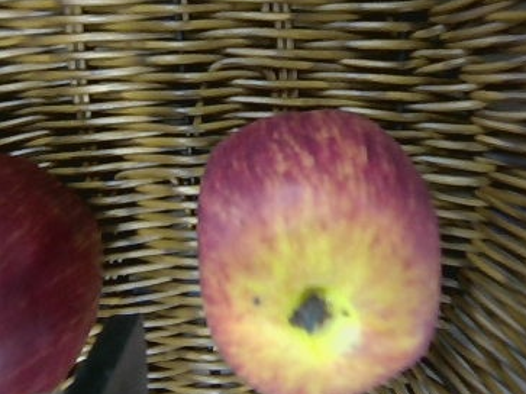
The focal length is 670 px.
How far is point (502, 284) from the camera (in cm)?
20.8
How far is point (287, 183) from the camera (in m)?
0.153
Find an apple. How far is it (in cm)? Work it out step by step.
Pixel: (316, 220)
Edges: (200, 265), (439, 249)
Span in pixels = √((439 - 200)² + (265 - 249)²) = 240 px
True span ≈ 5.5 cm
Depth = focal length × true span / span in pixels = 670 × 5.5 / 240 = 15.4 cm
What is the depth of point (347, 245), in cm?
14.7
